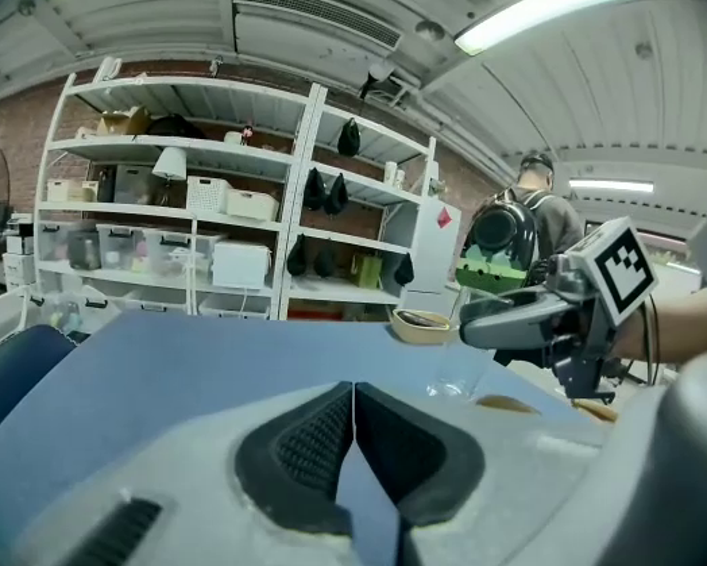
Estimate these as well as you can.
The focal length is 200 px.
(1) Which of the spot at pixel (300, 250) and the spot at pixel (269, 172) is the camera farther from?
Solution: the spot at pixel (269, 172)
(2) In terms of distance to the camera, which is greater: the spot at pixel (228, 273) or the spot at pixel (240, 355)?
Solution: the spot at pixel (228, 273)
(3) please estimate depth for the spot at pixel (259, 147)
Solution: approx. 1.53 m
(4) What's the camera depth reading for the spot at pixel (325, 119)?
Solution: approx. 1.22 m
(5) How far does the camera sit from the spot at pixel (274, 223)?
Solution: approx. 1.16 m
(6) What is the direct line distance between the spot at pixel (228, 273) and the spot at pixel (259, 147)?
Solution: approx. 1.25 m
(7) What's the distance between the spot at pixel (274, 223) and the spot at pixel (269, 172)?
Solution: approx. 0.60 m
